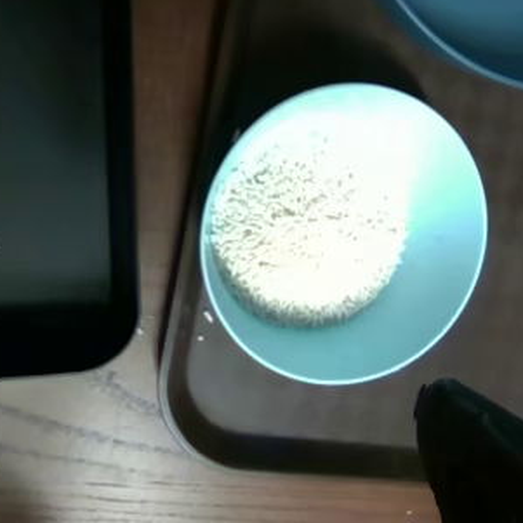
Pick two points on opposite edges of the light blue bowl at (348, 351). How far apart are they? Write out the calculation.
Real size ≈ 12.2 cm
Edge pixels: (343, 84), (343, 383)
Size in pixels = 383 − 84 = 299 px
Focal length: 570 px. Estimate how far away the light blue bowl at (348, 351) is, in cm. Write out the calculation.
Distance = focal length × real size / size in pixels = 570 × 12.2 / 299 = 23.3 cm
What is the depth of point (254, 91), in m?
0.257
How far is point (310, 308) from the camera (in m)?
0.262
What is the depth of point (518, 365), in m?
0.302
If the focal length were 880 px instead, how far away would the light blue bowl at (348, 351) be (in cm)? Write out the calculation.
Distance = focal length × real size / size in pixels = 880 × 12.2 / 299 = 35.9 cm
